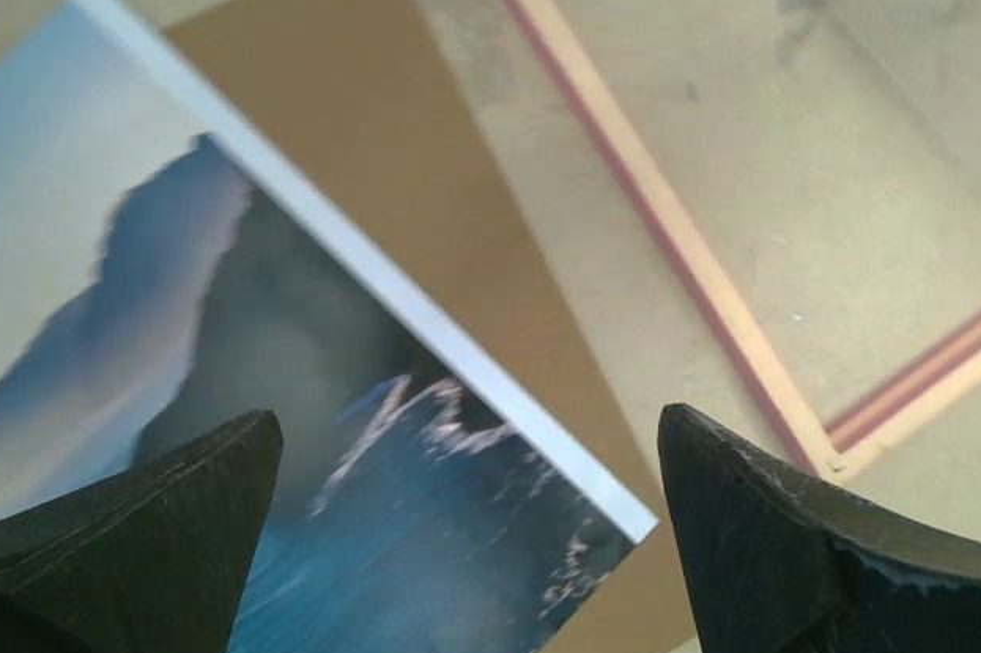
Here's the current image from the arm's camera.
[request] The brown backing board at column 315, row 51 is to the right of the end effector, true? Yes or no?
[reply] No
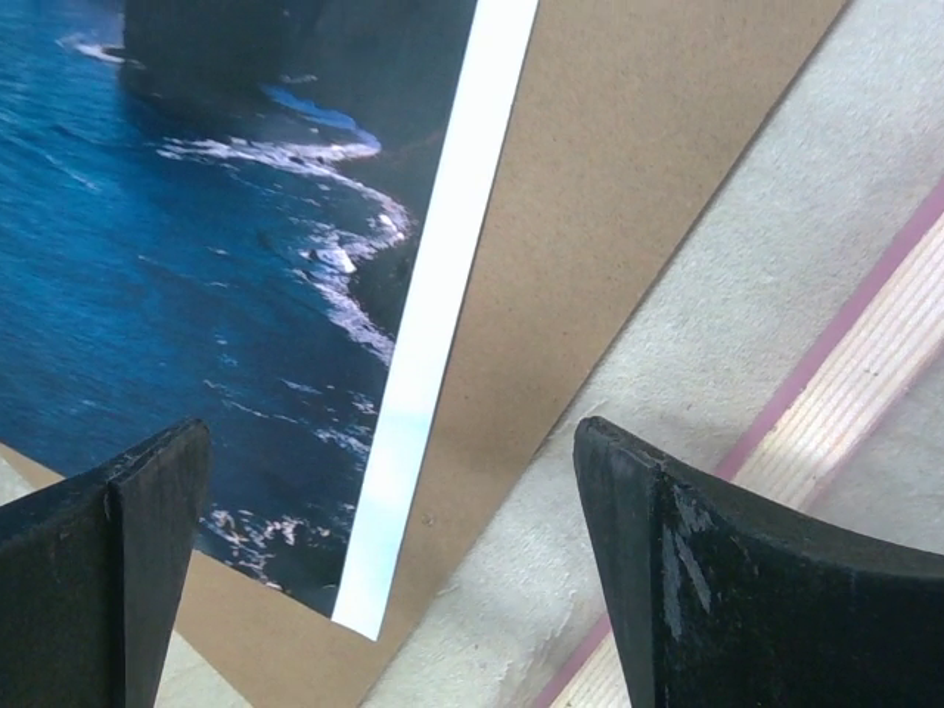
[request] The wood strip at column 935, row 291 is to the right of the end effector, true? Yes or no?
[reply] Yes
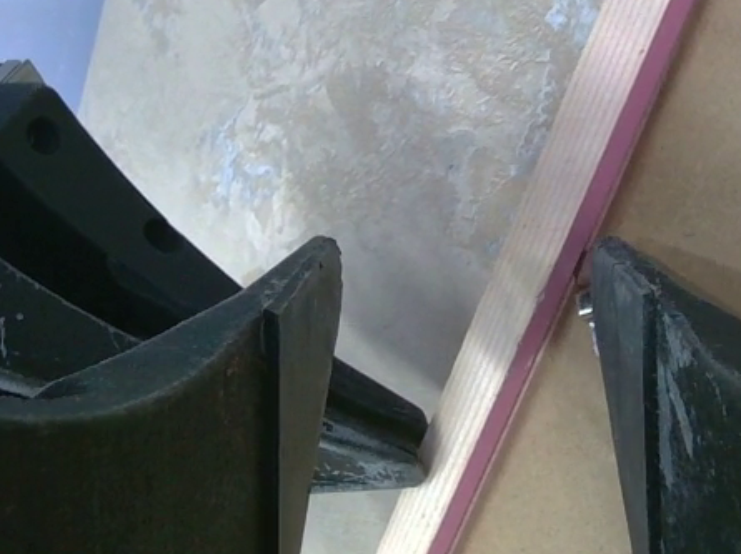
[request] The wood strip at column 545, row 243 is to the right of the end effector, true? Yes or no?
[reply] Yes
